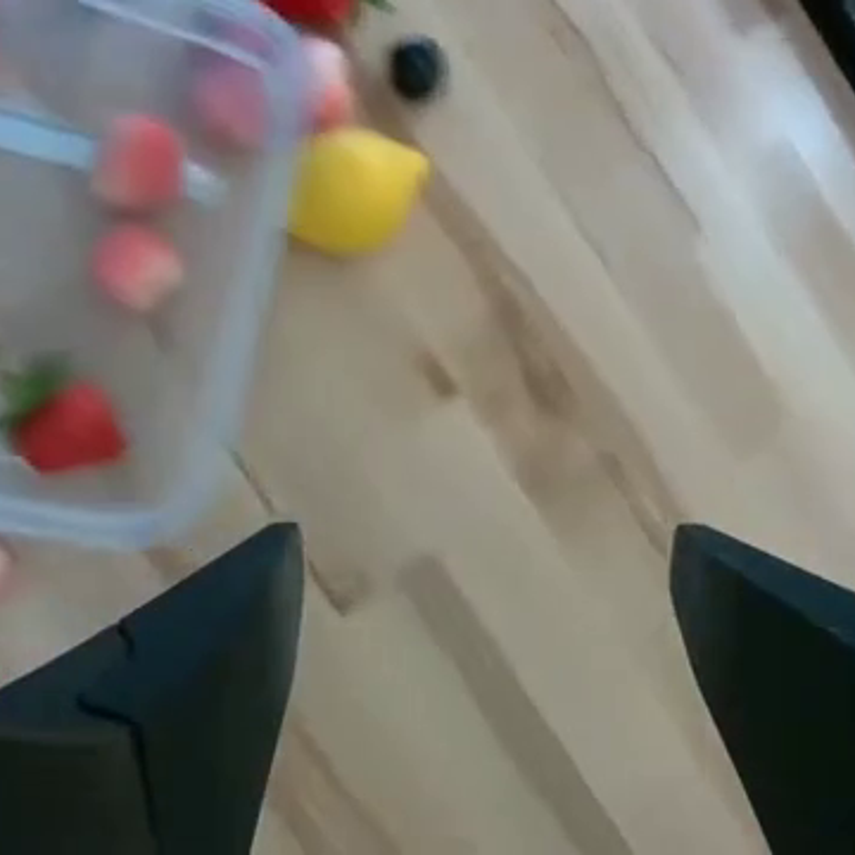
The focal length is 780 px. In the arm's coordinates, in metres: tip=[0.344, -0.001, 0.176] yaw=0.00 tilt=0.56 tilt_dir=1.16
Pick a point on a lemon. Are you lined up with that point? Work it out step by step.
Lemon: pixel (357, 193)
Going straight down, the gripper lands at: (345, 550)
Gap right in the image ≈ -0.002 m
Gap up in the image ≈ 0.125 m
Image right, in the arm's axes = (cos(yaw), sin(yaw)) = (cos(0.00), sin(0.00)) = (1.000, 0.000)
Image up, in the arm's axes = (-sin(yaw), cos(yaw)) = (0.000, 1.000)
Move = gap right × image right + gap up × image up = -0.002 × (1.000, 0.000) + 0.125 × (0.000, 1.000) = (-0.002, 0.125) m
Target = tip + move = (0.344, -0.001) + (-0.002, 0.125) = (0.342, 0.124) m
Distance to move = √((-0.002)² + 0.125²) = 0.125 m
Lined up (within 0.02 m)? 0.125 ≥ 0.02, so no
